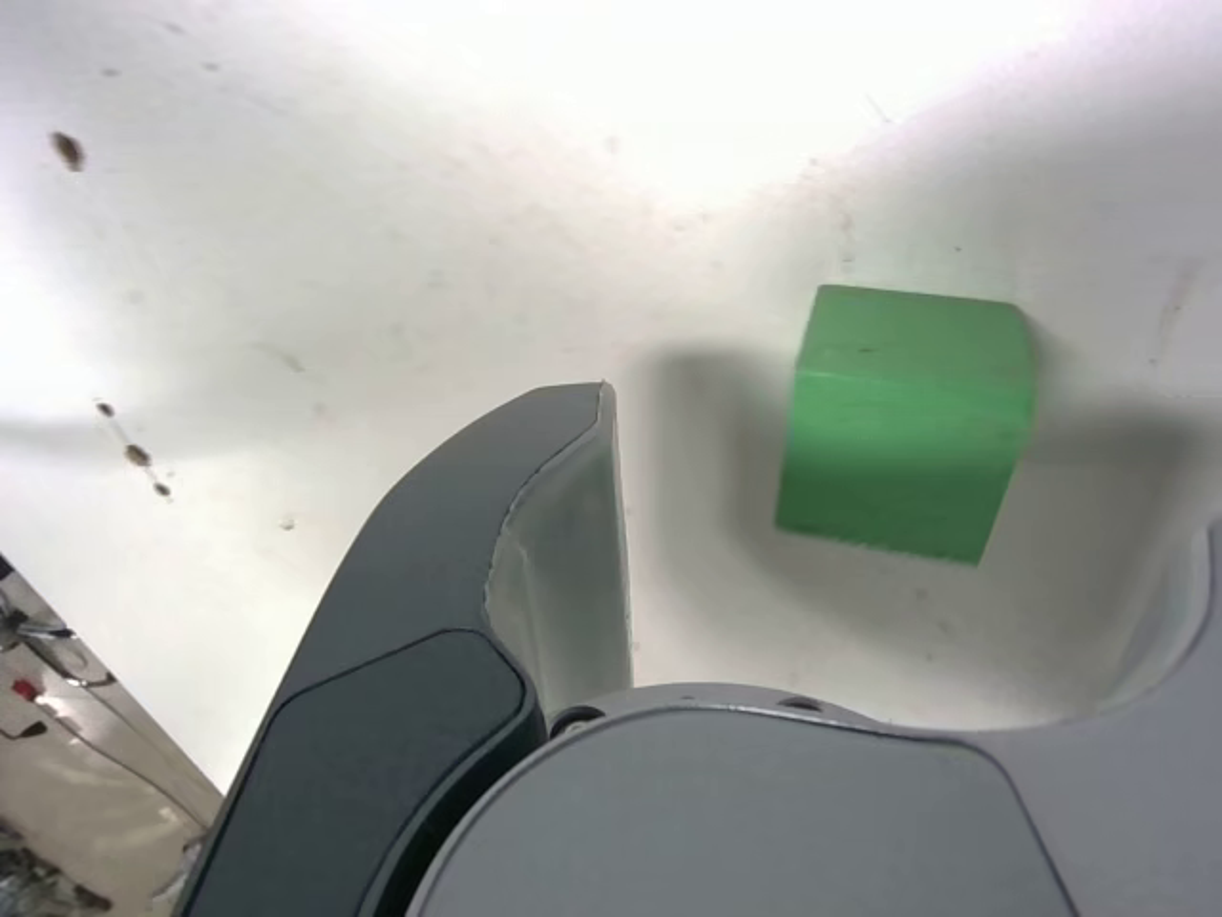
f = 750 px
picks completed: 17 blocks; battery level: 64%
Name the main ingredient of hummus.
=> Chickpeas.
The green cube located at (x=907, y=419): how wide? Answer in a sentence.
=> From the image, the width of the green cube located at (x=907, y=419) is estimated at 0.041 m.
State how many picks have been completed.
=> 17 blocks have been picked so far.
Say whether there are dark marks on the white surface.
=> Yes, there are.
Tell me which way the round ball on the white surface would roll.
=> The object on the white surface is a block with flat sides, not a round ball.
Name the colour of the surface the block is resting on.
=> White.
